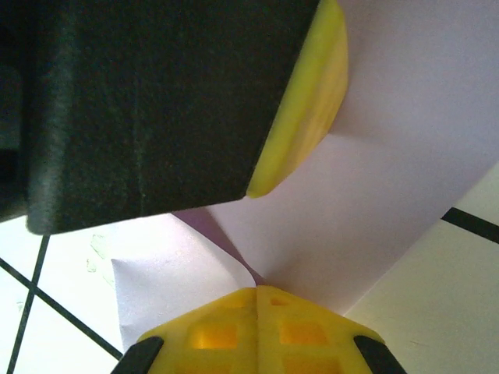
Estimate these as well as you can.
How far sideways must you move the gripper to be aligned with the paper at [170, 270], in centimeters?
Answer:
Should be 3.0 centimeters to the left.
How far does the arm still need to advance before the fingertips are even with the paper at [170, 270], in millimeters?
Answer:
16 millimeters from the fingertips.
